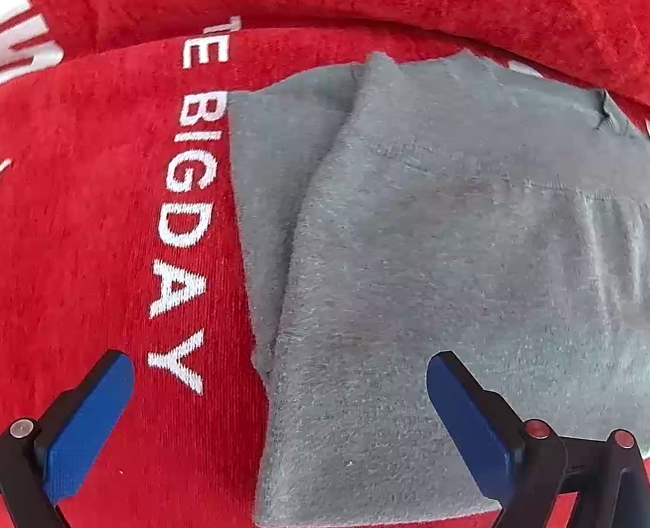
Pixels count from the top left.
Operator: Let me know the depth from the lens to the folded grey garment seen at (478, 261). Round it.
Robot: Approx. 17 centimetres
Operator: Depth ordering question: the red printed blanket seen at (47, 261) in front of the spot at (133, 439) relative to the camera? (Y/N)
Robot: N
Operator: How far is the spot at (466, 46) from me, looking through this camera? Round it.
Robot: Approx. 24 centimetres
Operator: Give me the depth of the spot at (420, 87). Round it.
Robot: Approx. 22 centimetres
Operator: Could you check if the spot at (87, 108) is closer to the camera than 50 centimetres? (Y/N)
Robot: Y
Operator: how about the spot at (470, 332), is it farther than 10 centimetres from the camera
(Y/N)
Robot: Y
